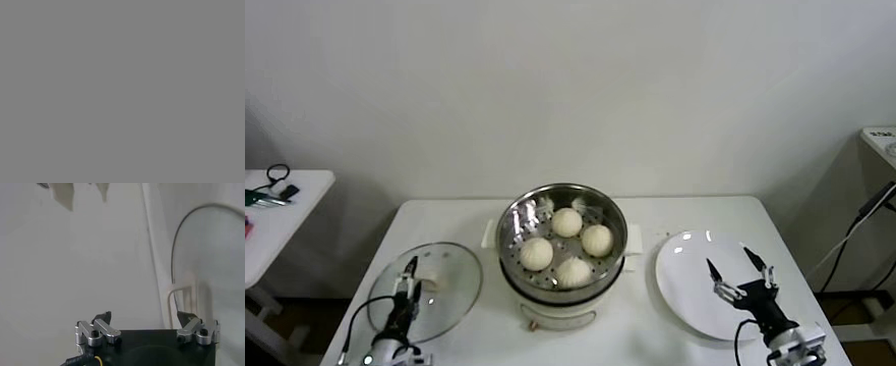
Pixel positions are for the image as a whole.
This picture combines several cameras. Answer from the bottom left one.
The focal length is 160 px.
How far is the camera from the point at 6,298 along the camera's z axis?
0.550 meters

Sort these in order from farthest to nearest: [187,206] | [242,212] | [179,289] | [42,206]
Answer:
[42,206], [179,289], [187,206], [242,212]

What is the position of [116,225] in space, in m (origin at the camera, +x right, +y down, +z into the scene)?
(-0.019, -0.163, 0.543)

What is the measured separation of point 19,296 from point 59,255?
7.24 inches

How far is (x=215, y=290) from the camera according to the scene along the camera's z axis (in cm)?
21.9

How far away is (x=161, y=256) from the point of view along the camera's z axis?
0.453 metres

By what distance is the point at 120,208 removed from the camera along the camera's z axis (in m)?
0.539

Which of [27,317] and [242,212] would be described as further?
[27,317]

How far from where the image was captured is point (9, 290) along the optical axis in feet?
1.799

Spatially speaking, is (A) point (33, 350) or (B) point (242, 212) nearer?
(B) point (242, 212)

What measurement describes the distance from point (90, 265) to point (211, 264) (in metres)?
0.405

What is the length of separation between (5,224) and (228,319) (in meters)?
0.627

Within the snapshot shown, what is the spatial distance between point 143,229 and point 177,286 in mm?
262

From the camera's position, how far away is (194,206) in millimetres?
232

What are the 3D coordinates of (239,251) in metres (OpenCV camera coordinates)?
(0.124, -0.024, 0.162)

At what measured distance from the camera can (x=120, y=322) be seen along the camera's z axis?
1.889 feet

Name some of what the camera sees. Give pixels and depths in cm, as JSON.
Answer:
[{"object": "pale handle", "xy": [169, 300], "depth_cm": 44.9}]

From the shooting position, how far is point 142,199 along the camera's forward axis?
20.90 inches
